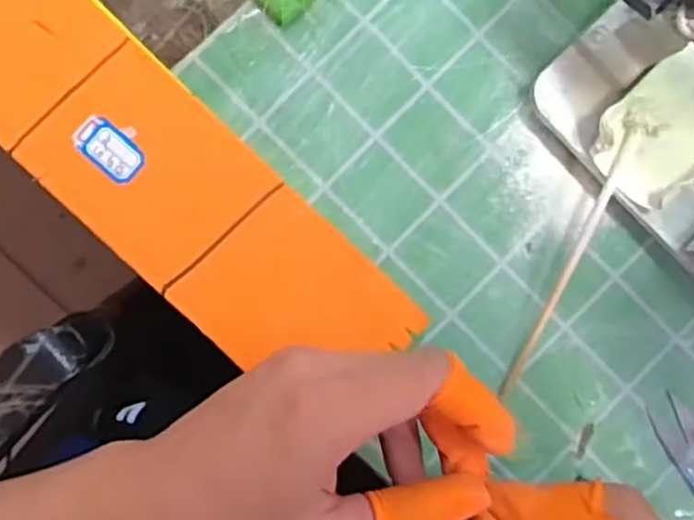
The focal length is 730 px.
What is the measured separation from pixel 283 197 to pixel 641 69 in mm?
184

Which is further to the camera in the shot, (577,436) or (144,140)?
(577,436)

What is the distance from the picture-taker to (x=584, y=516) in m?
0.274

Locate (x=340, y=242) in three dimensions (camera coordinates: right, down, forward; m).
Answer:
(-0.003, -0.009, 0.359)

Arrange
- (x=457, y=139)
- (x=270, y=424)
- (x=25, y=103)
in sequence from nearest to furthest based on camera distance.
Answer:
1. (x=270, y=424)
2. (x=25, y=103)
3. (x=457, y=139)

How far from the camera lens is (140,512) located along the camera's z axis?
26.4 centimetres

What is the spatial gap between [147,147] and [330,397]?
0.169m

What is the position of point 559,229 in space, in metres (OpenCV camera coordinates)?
(0.114, -0.016, 0.391)

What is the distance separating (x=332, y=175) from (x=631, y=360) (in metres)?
0.189

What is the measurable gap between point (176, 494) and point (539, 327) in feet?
0.691

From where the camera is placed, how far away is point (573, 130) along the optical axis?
14.45 inches

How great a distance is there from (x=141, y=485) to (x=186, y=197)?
14.0 centimetres

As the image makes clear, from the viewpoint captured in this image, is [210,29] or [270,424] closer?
[270,424]

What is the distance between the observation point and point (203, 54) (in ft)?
1.224

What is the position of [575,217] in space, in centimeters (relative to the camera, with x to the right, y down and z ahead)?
(12.2, -2.3, 38.9)

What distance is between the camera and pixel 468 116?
1.265 feet

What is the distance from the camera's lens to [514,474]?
15.39 inches

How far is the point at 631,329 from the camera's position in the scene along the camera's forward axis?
39.5 centimetres

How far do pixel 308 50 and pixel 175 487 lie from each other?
22.7cm

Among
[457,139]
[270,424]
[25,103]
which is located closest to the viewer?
[270,424]

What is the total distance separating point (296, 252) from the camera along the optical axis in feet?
1.152

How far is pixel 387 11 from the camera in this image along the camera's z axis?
379 millimetres

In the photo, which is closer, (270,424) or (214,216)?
(270,424)
